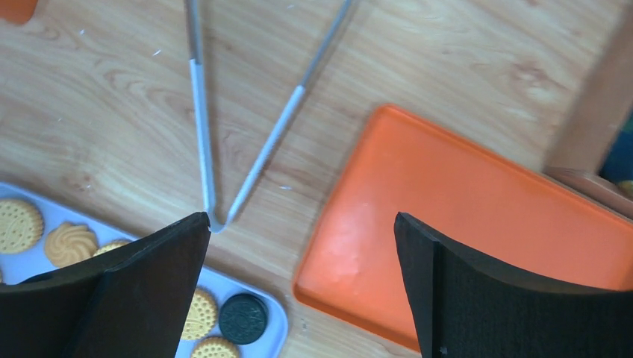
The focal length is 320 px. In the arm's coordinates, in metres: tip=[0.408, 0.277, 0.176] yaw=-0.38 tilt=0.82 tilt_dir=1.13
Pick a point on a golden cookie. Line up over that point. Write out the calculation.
Golden cookie: at (20, 216)
Where the gripper would land: (297, 190)
Gap right in the image ≈ -0.237 m
Gap up in the image ≈ -0.020 m
Image right, in the arm's axes = (cos(yaw), sin(yaw)) = (cos(-0.38), sin(-0.38)) = (0.929, -0.371)
Image up, in the arm's axes = (-sin(yaw), cos(yaw)) = (0.371, 0.929)
Move = gap right × image right + gap up × image up = -0.237 × (0.929, -0.371) + (-0.020) × (0.371, 0.929) = (-0.228, 0.069) m
New position = tip + move = (0.408, 0.277) + (-0.228, 0.069) = (0.180, 0.346) m
Distance to move = √((-0.228)² + 0.069²) = 0.238 m
Lined up before the move (within 0.02 m)? 0.238 ≥ 0.02, so no
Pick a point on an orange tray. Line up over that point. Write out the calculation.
Orange tray: at (420, 171)
Where the gripper would land: (297, 190)
Gap right in the image ≈ 0.118 m
Gap up in the image ≈ 0.018 m
Image right, in the arm's axes = (cos(yaw), sin(yaw)) = (cos(-0.38), sin(-0.38)) = (0.929, -0.371)
Image up, in the arm's axes = (-sin(yaw), cos(yaw)) = (0.371, 0.929)
Move = gap right × image right + gap up × image up = 0.118 × (0.929, -0.371) + 0.018 × (0.371, 0.929) = (0.116, -0.027) m
New position = tip + move = (0.408, 0.277) + (0.116, -0.027) = (0.524, 0.250) m
Distance to move = √(0.116² + (-0.027)²) = 0.119 m
Lined up before the move (within 0.02 m)? 0.119 ≥ 0.02, so no
